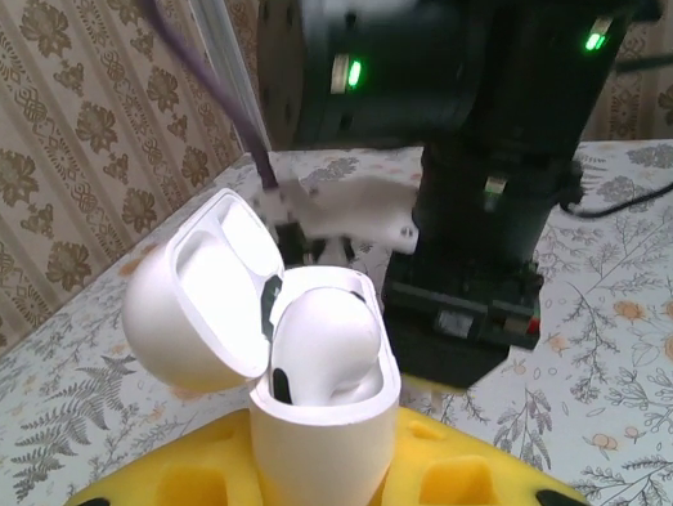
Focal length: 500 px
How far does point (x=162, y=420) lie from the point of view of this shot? About 43 cm
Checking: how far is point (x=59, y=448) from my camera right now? About 42 cm
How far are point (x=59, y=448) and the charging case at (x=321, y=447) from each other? About 46 cm
